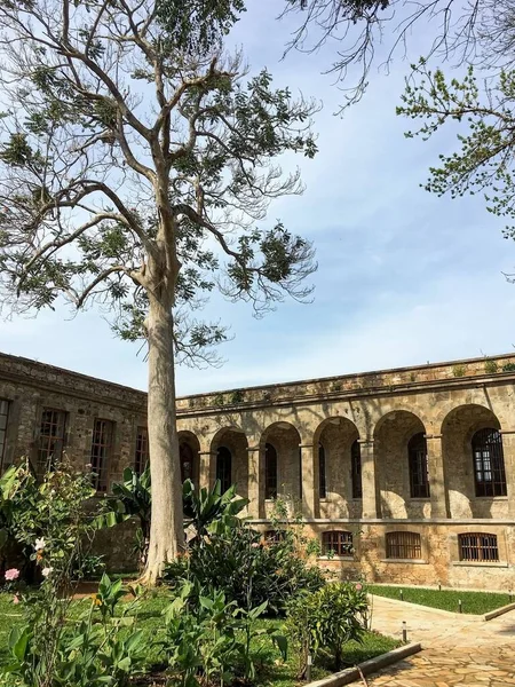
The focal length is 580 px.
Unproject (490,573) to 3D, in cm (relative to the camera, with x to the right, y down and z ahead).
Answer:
(680, 670, 1703)

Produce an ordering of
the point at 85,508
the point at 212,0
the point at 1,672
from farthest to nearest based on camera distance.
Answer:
the point at 85,508 → the point at 212,0 → the point at 1,672

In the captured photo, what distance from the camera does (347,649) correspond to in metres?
7.80

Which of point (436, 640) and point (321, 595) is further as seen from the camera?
point (436, 640)

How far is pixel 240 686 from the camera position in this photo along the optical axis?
596 centimetres

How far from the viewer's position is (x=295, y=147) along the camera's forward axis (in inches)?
626

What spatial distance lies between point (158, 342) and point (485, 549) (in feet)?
38.3

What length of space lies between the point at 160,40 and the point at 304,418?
44.2ft

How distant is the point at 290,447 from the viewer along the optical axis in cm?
2436

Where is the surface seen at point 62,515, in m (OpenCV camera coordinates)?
(-2.02, 1.78, 6.03)

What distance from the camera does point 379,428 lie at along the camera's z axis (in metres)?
20.7

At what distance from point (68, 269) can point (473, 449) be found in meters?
14.6

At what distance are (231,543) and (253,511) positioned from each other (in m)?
12.1

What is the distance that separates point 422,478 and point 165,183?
45.6ft

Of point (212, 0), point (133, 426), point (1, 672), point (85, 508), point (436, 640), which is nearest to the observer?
point (1, 672)

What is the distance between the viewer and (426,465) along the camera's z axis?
21266mm

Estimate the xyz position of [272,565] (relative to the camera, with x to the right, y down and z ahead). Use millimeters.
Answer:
(263, 3776, 9945)

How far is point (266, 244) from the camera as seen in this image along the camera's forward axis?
1742 centimetres

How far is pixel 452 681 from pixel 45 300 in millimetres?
13890

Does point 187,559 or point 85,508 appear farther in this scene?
point 85,508

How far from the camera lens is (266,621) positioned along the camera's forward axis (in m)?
9.45

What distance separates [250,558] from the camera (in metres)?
9.63

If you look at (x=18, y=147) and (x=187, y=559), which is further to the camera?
(x=18, y=147)
